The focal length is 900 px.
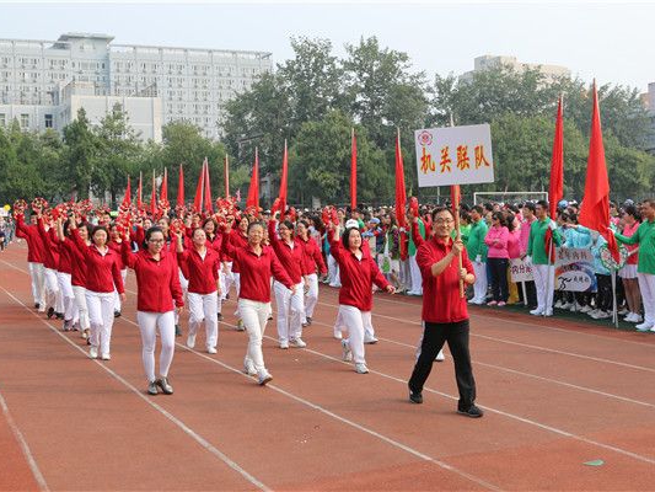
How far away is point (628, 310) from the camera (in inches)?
607

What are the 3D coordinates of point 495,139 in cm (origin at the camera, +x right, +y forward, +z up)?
(1054, 5611, 665)

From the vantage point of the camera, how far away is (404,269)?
70.9ft

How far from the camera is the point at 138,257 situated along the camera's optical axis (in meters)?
10.1

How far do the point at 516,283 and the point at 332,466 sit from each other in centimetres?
1170

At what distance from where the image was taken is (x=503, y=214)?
1776 cm

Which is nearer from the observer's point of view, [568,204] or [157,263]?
[157,263]

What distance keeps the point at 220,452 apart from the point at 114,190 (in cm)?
6031

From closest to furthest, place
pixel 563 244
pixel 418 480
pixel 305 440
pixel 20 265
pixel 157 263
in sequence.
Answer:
pixel 418 480, pixel 305 440, pixel 157 263, pixel 563 244, pixel 20 265

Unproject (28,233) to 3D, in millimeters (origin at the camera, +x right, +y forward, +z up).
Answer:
(-5808, 17529, 251)

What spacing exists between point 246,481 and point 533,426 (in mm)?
2878

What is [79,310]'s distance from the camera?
14.3m

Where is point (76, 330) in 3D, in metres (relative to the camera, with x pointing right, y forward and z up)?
(-4.34, 15.58, -1.46)

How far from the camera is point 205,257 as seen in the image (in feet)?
42.9

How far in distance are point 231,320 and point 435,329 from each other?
8.37m

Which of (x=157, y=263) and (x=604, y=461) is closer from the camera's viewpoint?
(x=604, y=461)

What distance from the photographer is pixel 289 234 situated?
13139 millimetres

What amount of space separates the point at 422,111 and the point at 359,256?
162 ft

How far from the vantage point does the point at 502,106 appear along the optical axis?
68242 mm

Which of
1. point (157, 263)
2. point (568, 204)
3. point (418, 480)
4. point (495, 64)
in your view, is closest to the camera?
point (418, 480)

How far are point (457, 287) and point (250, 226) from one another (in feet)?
10.3

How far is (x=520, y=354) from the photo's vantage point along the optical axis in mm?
12161

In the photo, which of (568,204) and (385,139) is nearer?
(568,204)
